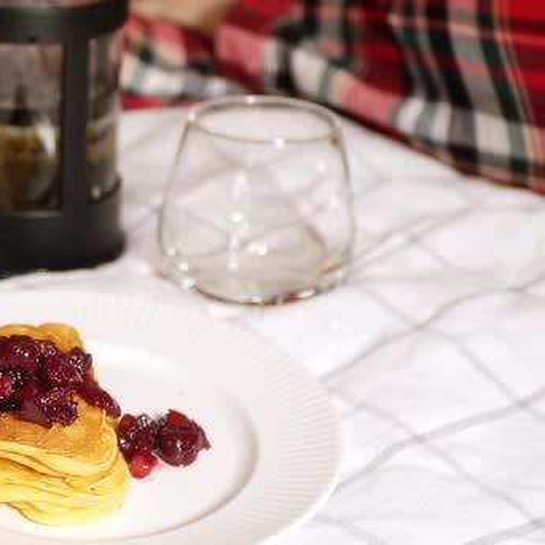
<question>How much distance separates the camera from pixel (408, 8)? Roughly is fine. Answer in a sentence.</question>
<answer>I'd estimate 120 cm.</answer>
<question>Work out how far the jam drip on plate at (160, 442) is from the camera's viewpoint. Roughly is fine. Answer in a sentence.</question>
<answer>It's roughly 89 cm from the lens.</answer>
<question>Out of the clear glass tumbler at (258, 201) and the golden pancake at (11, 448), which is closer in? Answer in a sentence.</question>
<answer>The golden pancake is in front.</answer>
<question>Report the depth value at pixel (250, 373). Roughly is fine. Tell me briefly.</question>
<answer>Maybe 96 cm.</answer>
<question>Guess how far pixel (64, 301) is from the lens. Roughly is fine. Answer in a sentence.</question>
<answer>The camera is 101 cm from pixel (64, 301).</answer>
